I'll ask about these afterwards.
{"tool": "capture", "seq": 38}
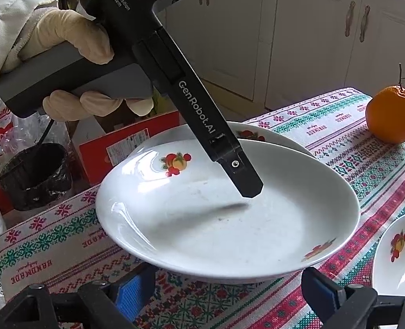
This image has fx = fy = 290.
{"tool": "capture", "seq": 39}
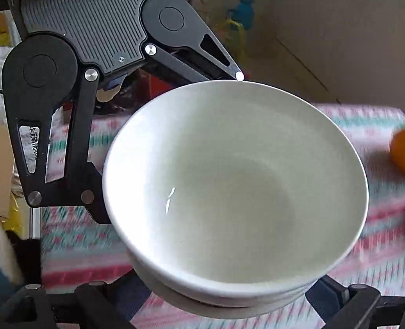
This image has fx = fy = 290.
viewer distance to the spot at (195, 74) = 17.5 centimeters
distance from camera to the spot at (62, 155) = 30.5 centimeters
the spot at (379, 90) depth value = 103.9 centimeters
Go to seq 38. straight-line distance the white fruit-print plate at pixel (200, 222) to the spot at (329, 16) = 107.0 centimeters
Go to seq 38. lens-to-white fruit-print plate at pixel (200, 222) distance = 16.7 centimeters
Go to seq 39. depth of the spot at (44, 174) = 12.6 centimeters
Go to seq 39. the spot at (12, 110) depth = 11.6 centimeters
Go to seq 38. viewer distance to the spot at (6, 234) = 22.4 centimeters
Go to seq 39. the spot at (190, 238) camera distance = 13.3 centimeters
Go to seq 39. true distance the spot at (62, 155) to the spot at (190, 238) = 23.7 centimeters
